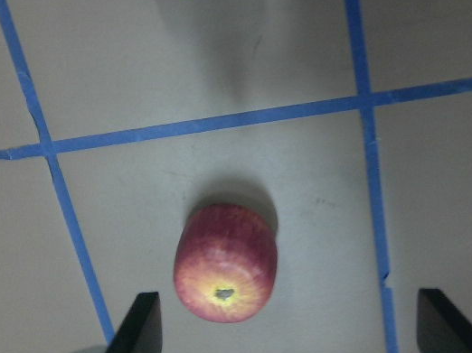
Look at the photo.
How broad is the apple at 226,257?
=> About 6.8 centimetres across.
